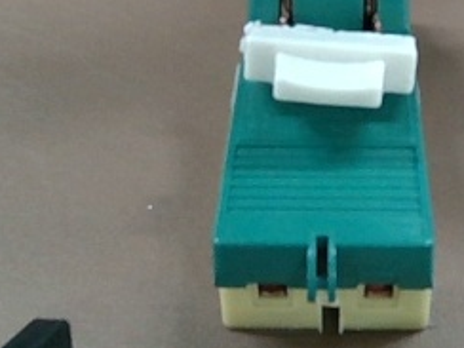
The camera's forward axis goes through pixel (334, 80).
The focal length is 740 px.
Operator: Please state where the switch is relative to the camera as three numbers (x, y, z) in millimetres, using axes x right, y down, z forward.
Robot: (-1, 19, 157)
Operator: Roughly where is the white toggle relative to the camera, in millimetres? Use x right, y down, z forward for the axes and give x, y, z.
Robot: (-1, -4, 169)
